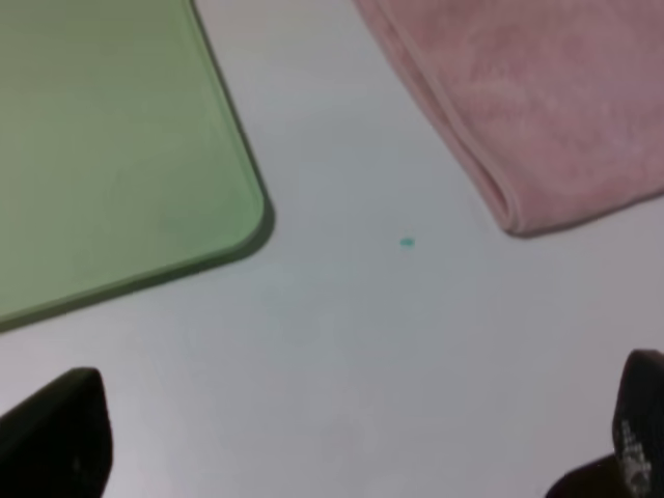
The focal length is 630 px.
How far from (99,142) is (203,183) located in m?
0.079

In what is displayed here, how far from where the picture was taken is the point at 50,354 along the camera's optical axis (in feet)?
1.164

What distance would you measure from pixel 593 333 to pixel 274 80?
267mm

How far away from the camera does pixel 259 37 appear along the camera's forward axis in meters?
0.468

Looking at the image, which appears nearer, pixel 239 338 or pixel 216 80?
pixel 239 338

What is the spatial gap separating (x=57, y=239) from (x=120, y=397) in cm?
11.0

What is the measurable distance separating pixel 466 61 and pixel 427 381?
0.223 meters

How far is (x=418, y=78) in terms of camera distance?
440mm

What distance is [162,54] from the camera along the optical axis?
1.500 ft

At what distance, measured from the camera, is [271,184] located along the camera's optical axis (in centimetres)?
40.6

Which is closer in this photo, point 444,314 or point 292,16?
point 444,314

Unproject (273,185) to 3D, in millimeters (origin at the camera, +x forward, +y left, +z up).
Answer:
(406, 37, 39)

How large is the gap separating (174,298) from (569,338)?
0.226 m

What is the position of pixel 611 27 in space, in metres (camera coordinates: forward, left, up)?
(0.448, -0.198, 0.154)

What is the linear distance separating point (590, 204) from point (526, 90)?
0.298 feet

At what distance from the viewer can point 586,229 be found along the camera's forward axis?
388 mm

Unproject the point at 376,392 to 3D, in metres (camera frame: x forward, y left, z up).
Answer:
(0.342, -0.025, -0.079)

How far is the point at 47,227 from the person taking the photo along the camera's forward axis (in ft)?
1.278

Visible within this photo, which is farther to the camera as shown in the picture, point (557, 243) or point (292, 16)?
point (292, 16)

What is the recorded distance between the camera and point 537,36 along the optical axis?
1.460 feet

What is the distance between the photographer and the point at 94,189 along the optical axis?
40.2cm
